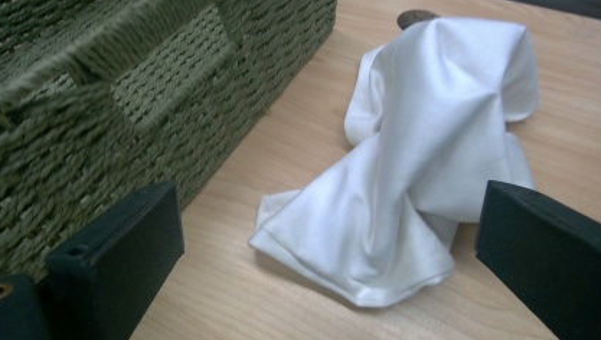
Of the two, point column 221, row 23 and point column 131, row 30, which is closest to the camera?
Point column 131, row 30.

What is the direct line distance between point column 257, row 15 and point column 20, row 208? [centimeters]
16.1 cm.

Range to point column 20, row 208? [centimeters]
12.1 cm.

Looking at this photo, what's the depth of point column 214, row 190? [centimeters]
22.0 cm.

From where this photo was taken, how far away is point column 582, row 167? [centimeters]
22.5 cm.

